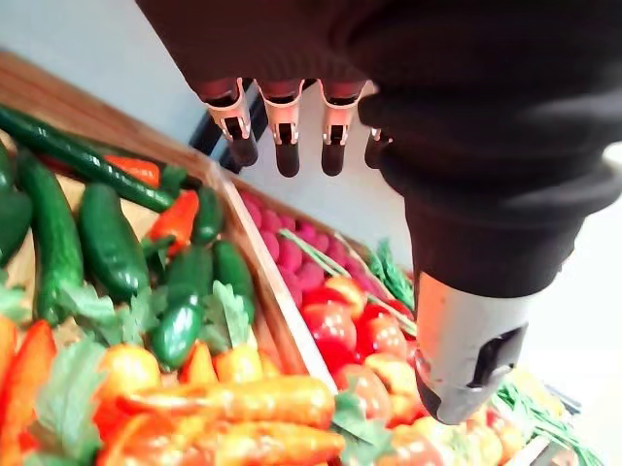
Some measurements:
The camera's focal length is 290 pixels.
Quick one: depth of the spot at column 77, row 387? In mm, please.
133 mm

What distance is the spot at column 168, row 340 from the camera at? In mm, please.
222 mm

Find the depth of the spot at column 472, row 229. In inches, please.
2.8 in

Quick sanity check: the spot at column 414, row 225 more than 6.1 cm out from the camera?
Yes

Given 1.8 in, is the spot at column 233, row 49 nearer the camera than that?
No

